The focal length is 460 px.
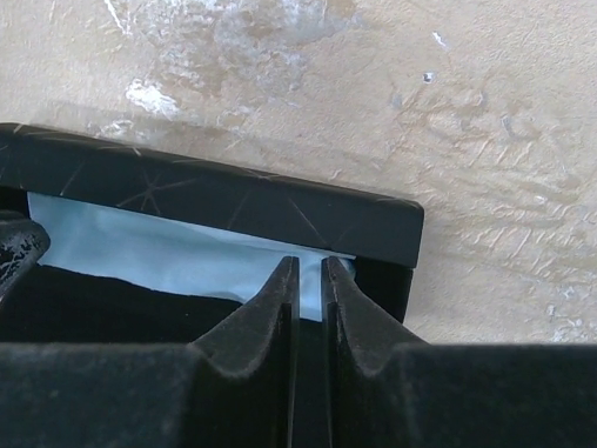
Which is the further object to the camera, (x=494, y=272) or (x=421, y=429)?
(x=494, y=272)

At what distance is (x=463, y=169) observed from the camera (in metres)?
0.17

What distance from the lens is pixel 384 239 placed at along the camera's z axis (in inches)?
5.66

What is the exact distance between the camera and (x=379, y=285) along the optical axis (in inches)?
5.82

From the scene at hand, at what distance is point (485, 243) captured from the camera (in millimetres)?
168

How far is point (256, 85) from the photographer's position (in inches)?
6.74

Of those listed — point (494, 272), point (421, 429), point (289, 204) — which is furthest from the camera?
point (494, 272)

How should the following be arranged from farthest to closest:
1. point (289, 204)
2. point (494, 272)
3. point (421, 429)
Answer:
1. point (494, 272)
2. point (289, 204)
3. point (421, 429)

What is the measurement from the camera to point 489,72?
158 mm

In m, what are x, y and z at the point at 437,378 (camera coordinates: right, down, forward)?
(0.010, 0.011, 0.033)

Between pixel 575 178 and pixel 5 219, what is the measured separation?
19.4 cm

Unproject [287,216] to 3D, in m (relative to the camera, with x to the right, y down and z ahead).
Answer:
(-0.003, -0.002, 0.147)

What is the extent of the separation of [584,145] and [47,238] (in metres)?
0.19

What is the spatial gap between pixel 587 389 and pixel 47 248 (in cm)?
17.0

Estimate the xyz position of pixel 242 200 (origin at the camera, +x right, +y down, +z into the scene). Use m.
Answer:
(-0.018, -0.008, 0.149)

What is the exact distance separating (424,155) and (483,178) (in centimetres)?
2.3

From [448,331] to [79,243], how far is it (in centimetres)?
14.6

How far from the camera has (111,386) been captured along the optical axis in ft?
0.11

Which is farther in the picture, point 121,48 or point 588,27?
point 121,48

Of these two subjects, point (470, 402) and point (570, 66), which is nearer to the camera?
point (470, 402)

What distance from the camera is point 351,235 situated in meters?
0.14

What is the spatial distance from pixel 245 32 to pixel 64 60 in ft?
0.24

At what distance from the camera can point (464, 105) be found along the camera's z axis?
0.528ft
